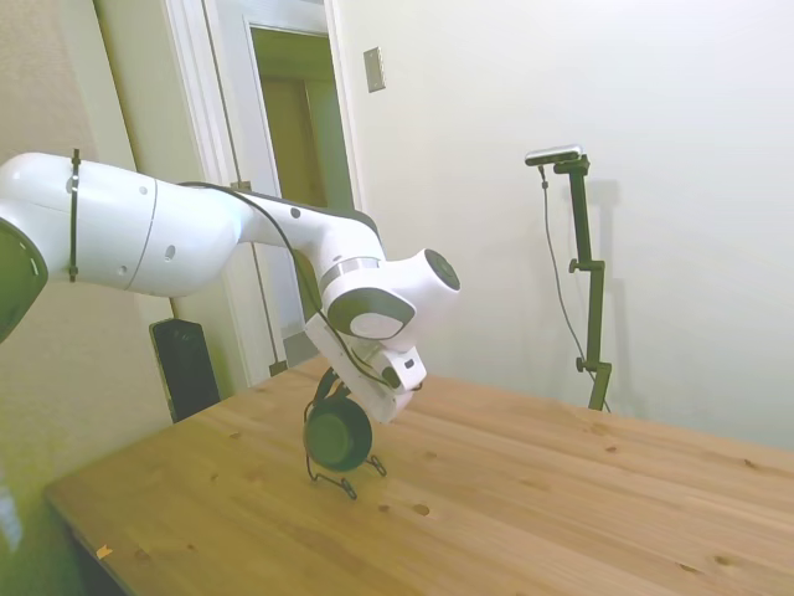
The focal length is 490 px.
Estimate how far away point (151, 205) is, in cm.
42.5
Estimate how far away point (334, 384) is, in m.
0.777
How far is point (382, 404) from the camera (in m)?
0.722
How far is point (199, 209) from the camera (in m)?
0.456
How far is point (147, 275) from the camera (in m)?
0.433
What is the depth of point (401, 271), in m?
0.601
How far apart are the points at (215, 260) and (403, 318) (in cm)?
23.6
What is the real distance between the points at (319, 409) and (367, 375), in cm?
13.3
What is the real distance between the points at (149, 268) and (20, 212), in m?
0.098
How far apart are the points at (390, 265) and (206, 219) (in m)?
0.226
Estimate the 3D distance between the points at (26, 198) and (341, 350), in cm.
44.6
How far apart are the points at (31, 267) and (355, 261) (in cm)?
32.0
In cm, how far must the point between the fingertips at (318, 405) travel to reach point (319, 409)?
1.6
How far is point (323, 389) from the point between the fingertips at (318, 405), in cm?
4.6
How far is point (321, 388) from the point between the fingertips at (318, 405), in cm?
4.6
